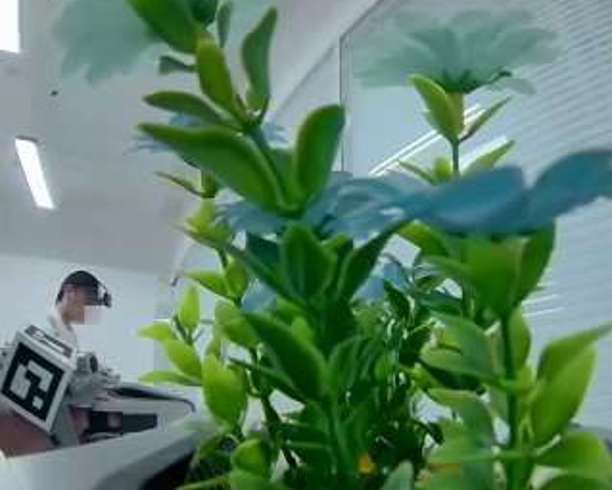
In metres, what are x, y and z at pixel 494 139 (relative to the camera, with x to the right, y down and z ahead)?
(0.323, -0.202, 0.434)

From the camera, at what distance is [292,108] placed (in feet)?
4.185

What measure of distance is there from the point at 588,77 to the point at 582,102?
0.051 m

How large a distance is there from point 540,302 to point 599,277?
0.094 m

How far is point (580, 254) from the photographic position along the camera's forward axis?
0.277 m

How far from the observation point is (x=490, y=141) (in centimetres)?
43.9

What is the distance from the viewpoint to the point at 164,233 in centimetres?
397.9

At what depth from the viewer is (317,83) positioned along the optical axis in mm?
1116

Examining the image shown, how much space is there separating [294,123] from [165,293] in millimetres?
3541

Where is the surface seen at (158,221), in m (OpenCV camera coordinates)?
(-1.911, -0.312, 3.807)

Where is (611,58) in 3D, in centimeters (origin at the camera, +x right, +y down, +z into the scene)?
(44.5, -32.6, 25.5)

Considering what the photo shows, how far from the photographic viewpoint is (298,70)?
1.334 metres

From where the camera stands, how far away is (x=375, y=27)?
2.851 ft

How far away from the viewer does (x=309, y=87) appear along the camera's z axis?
117.7 cm

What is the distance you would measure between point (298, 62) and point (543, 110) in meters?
1.282

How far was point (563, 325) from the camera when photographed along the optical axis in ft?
0.917
